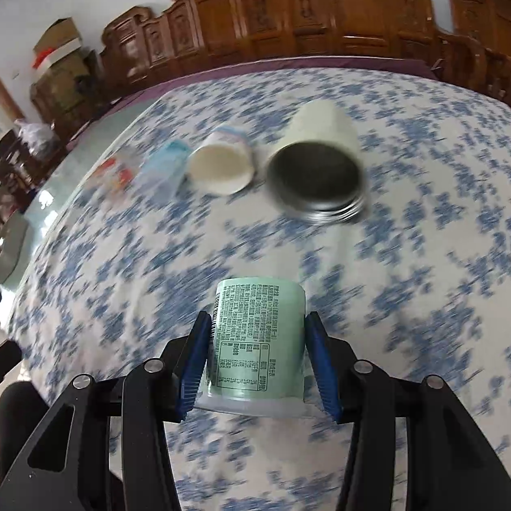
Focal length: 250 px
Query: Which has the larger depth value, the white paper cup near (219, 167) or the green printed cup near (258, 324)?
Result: The white paper cup.
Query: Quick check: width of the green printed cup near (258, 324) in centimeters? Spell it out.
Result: Four centimetres.
